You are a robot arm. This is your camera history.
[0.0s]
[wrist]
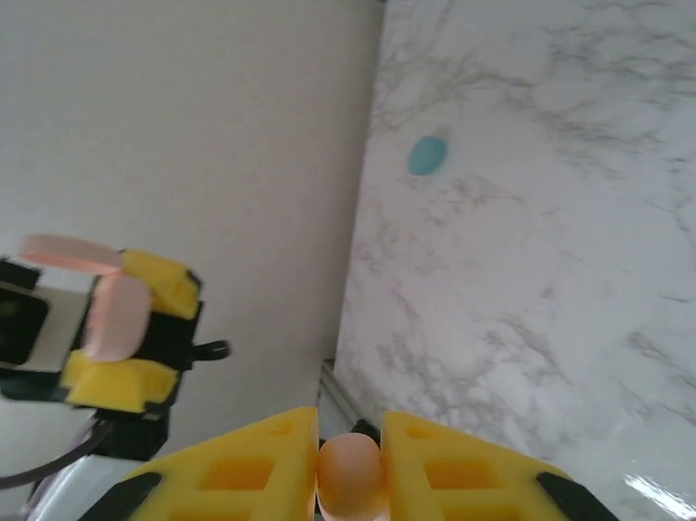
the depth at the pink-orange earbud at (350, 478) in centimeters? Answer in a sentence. The range from the camera to the pink-orange earbud at (350, 478) is 8.5 cm.
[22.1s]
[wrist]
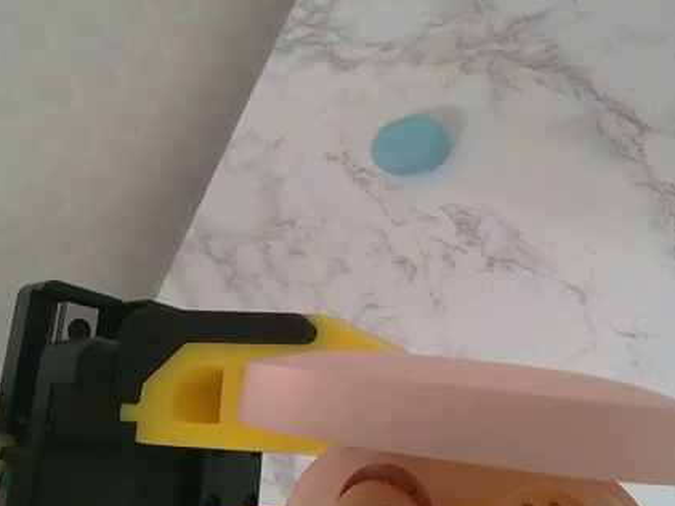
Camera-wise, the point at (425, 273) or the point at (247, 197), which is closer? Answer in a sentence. In this photo, of the point at (425, 273) and the point at (247, 197), the one closer to the camera is the point at (425, 273).
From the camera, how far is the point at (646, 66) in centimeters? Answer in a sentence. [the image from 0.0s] The range from the camera to the point at (646, 66) is 30.6 cm.
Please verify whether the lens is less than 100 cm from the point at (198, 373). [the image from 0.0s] Yes
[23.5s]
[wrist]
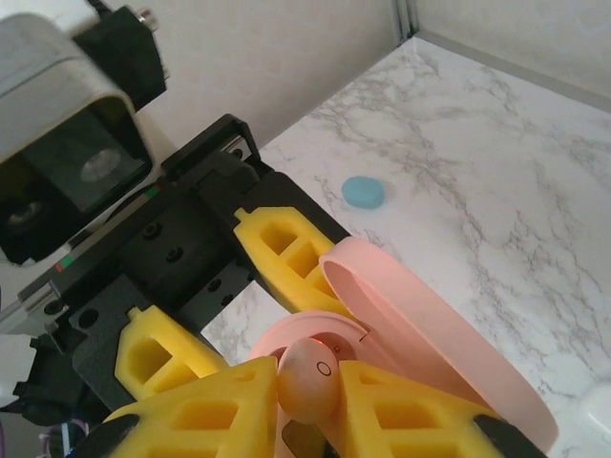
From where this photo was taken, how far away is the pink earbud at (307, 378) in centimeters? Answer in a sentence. Relative to the camera, the pink earbud at (307, 378) sits at a depth of 8.9 cm.
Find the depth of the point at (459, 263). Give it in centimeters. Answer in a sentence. The distance between the lens and the point at (459, 263) is 44.1 cm.
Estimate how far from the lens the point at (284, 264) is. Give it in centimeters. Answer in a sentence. The distance between the camera and the point at (284, 264) comes out to 11.7 cm.
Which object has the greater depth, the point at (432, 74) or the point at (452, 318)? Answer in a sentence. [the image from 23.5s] Of the two, the point at (432, 74) and the point at (452, 318), the farther is the point at (432, 74).
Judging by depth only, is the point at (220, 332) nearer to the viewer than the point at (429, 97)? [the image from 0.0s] No
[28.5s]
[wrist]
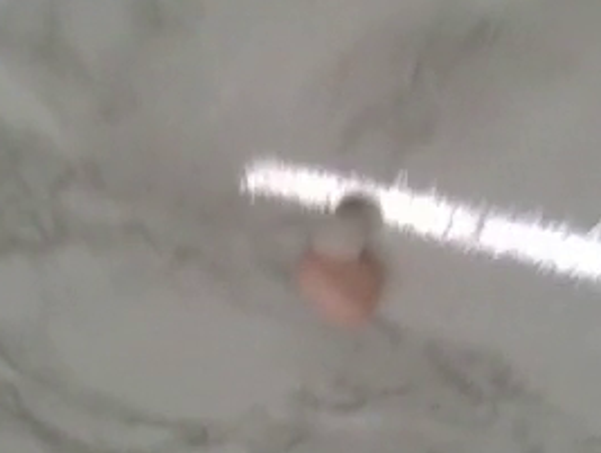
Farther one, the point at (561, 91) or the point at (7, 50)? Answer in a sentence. Between the point at (561, 91) and the point at (7, 50), the one lying at greater depth is the point at (7, 50).
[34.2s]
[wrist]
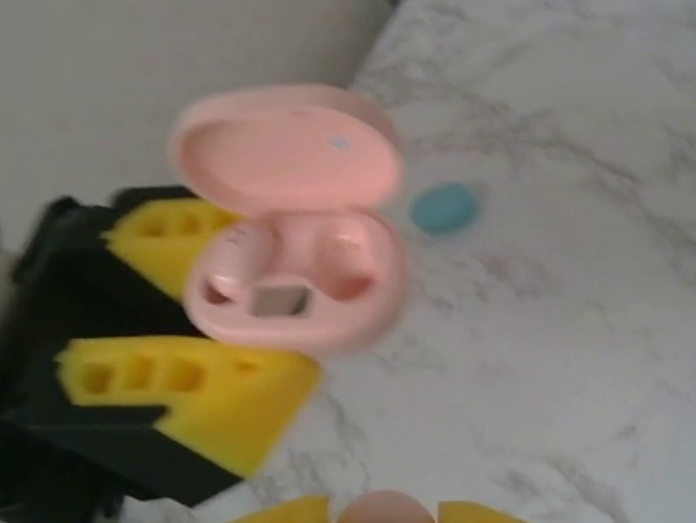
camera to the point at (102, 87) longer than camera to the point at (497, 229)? Yes
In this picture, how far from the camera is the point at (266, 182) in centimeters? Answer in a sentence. The picture puts the point at (266, 182) at a depth of 18.0 cm.
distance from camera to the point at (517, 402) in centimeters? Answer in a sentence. From the lens, the point at (517, 402) is about 48.1 cm away.
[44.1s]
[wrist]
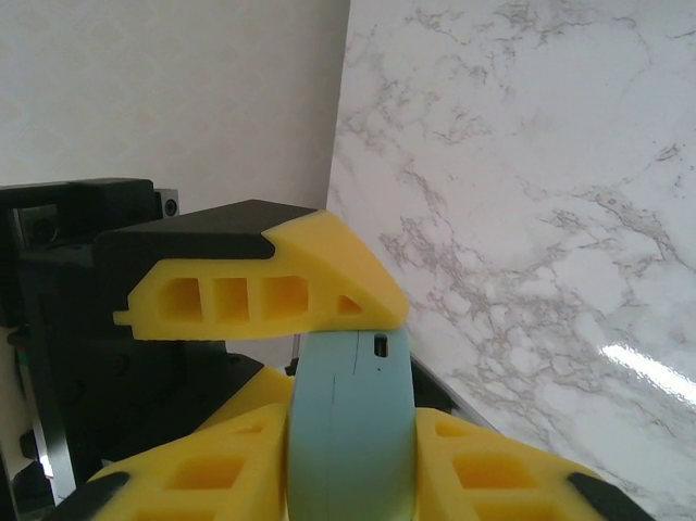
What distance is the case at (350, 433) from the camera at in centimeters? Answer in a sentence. The z-distance from the camera to the case at (350, 433) is 7.9 cm.
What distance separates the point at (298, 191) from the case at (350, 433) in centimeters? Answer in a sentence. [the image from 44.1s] The Euclidean distance from the point at (298, 191) to the case at (350, 433) measures 67.7 cm.
